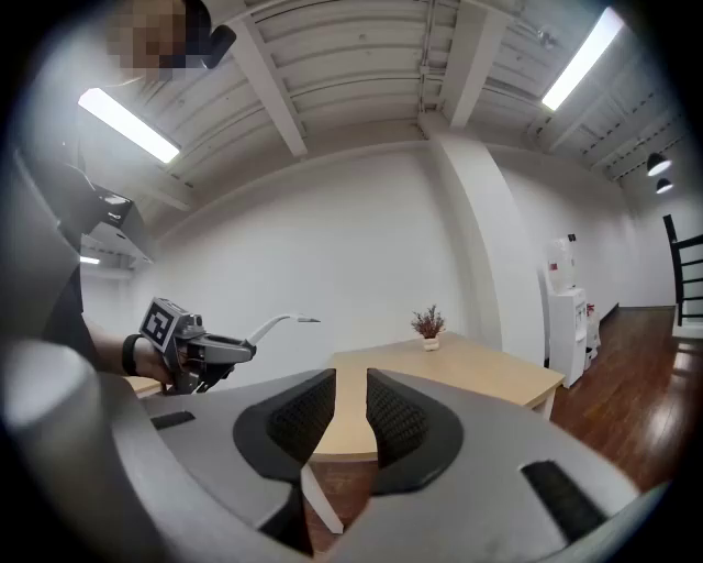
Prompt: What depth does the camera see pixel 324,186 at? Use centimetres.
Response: approx. 153.7 centimetres

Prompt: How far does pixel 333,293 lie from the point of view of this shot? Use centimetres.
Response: approx. 141.3 centimetres

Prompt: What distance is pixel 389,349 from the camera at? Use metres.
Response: approx. 1.194 metres

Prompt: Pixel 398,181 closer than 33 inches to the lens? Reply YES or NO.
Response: NO

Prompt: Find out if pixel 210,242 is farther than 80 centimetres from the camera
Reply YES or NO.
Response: YES

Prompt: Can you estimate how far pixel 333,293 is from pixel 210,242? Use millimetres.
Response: approx. 1702 millimetres

